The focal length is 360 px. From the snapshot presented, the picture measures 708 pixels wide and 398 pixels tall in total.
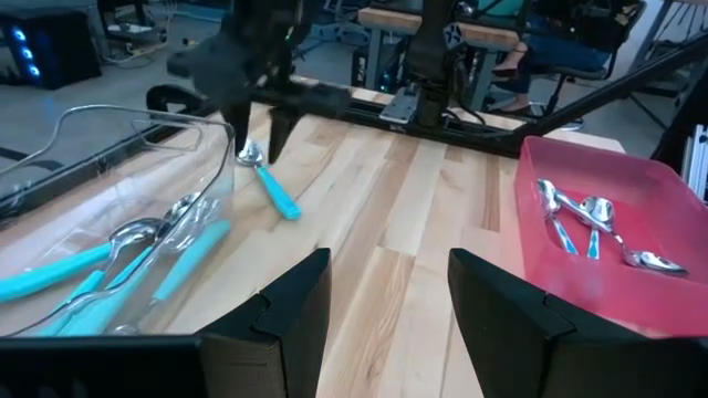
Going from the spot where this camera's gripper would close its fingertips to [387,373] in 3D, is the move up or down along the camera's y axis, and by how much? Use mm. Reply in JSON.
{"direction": "down", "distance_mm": 111}

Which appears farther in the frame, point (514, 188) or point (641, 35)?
point (641, 35)

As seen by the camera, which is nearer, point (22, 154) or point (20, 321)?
point (20, 321)

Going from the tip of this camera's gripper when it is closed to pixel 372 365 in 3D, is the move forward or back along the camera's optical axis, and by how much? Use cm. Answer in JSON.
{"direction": "forward", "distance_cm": 16.6}

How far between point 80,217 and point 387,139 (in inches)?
16.94

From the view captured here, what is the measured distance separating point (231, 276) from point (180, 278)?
0.147ft

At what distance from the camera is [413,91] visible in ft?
2.391

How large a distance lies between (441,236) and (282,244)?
0.179 metres

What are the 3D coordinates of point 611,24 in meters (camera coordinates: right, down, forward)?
(1.189, -0.834, 1.662)

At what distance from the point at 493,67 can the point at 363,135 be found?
149.9cm

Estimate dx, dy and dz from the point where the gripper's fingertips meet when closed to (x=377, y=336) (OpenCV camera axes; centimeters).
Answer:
(0.7, 9.2, 18.8)

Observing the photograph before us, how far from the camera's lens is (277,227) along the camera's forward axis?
0.397 meters

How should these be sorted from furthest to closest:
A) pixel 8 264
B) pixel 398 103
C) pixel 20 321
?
pixel 398 103 > pixel 8 264 > pixel 20 321

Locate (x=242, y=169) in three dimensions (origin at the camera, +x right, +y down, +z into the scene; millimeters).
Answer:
(-156, -45, 485)

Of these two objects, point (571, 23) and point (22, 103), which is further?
point (22, 103)

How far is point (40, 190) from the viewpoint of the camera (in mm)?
389

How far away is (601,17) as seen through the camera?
1.648 m

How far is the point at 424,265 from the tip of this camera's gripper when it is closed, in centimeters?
27.1

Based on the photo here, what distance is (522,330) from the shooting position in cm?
6.7

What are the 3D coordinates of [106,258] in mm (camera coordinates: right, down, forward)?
(-231, 51, 327)

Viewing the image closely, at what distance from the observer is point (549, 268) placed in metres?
0.326

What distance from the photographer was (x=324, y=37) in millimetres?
4590

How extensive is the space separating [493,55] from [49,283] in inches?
75.27

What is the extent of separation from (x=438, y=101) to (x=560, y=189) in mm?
231

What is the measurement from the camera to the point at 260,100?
682 millimetres

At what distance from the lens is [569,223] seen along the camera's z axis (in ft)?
1.489

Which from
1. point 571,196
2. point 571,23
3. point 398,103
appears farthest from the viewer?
point 571,23
